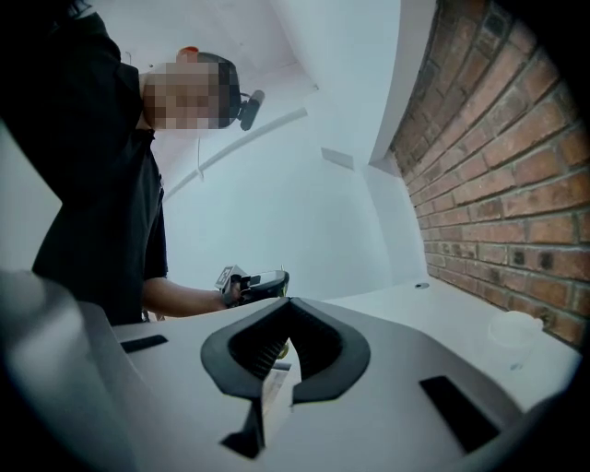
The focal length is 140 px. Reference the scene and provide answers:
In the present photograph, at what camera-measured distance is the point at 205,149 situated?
132.0cm

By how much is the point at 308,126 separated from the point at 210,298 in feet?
4.14

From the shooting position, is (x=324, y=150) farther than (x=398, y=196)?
Yes

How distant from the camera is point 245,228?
108.4cm

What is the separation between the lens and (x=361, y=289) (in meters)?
0.77

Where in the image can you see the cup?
(513, 329)

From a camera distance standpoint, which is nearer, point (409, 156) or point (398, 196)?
point (409, 156)

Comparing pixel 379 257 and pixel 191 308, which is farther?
pixel 379 257

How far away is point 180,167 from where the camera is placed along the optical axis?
149.7 centimetres

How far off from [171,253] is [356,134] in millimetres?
2280

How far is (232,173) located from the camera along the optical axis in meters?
1.18

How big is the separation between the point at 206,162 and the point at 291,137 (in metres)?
0.97

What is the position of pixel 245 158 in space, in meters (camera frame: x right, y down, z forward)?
(-0.432, -0.674, 1.141)

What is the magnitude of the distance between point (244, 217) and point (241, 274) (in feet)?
2.80

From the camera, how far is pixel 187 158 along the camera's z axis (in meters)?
1.45

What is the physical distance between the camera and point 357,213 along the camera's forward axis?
2.677ft

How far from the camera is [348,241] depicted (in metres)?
0.82

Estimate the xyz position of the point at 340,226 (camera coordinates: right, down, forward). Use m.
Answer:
(0.295, -0.039, 0.846)
